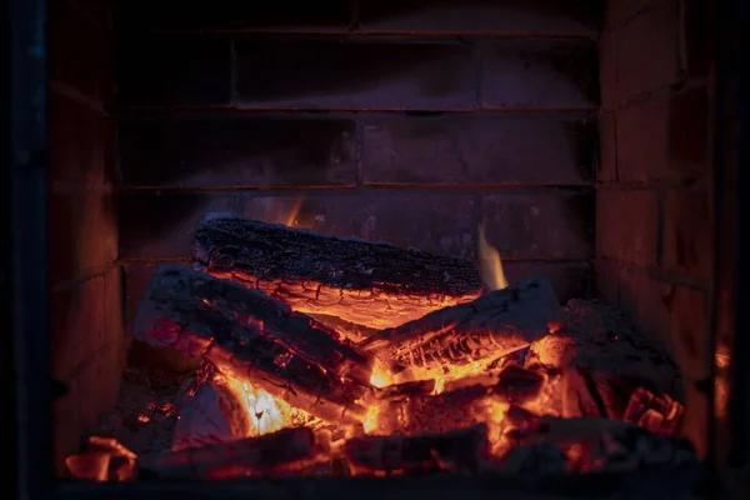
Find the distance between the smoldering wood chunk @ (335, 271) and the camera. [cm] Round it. ~87 cm
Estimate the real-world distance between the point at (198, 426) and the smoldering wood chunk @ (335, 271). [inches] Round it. ~7 in
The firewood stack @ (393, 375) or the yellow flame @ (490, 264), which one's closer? the firewood stack
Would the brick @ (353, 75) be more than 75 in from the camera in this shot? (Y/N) N
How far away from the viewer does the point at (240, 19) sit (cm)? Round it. ~94 cm
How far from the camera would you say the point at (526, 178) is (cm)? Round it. ~97 cm
